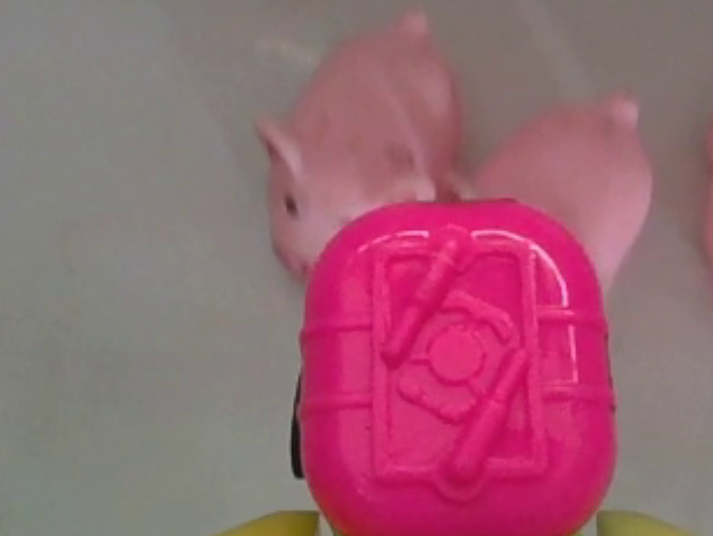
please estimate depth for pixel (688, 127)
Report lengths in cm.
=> 17.8 centimeters
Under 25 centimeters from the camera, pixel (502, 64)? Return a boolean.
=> true
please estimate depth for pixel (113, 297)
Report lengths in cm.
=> 17.8 centimeters
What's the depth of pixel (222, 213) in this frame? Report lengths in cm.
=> 18.1 centimeters
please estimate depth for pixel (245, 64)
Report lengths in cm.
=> 19.1 centimeters
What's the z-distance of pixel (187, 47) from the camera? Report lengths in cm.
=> 19.4 centimeters
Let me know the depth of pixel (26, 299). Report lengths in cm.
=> 17.9 centimeters
